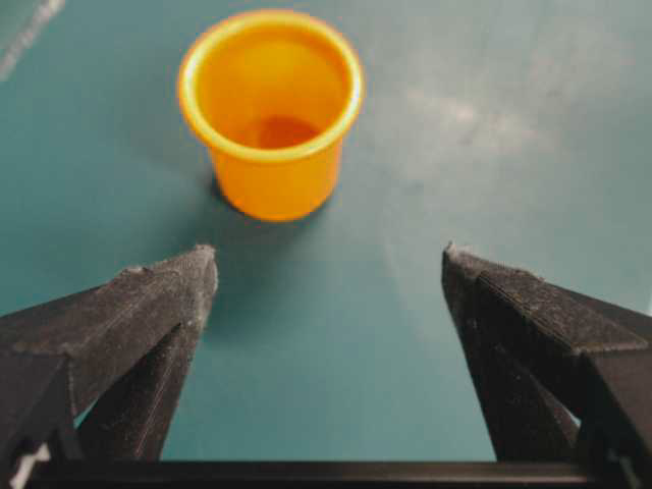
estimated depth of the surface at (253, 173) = 216 mm
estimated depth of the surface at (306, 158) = 206 mm
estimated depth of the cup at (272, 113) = 269 mm
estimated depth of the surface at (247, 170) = 215 mm
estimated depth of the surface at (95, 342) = 90 mm
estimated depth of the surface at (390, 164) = 271 mm
